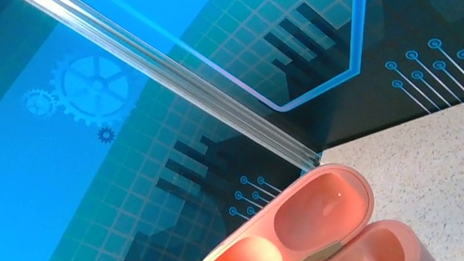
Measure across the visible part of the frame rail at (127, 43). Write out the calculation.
True size: about 5.4 cm
Endpoints: (118, 58), (133, 35)
Size in the image = sqrt((133 - 118)^2 + (58 - 35)^2) = 27 px
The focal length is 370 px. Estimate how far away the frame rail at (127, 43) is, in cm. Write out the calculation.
Depth = focal length * true size / size in the image = 370 * 5.4 / 27 = 74.0 cm
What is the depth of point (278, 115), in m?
0.80
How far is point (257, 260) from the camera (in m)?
0.11
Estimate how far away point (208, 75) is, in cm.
75.7
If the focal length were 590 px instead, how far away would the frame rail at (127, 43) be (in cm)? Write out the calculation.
Depth = focal length * true size / size in the image = 590 * 5.4 / 27 = 118.0 cm
